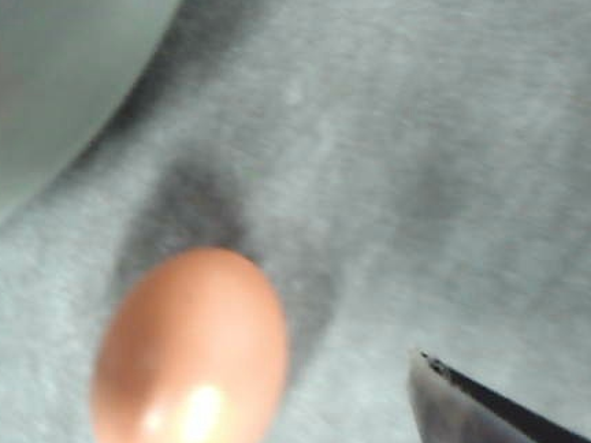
How much space is there between your fingertips and the egg at (190, 365) in m?
Answer:
about 0.006 m
